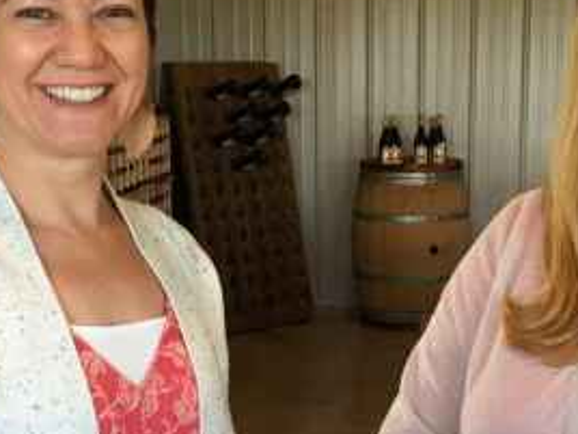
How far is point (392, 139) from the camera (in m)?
6.695
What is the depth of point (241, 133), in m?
6.551
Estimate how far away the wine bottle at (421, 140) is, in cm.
685.0
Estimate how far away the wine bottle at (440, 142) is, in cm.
675.8
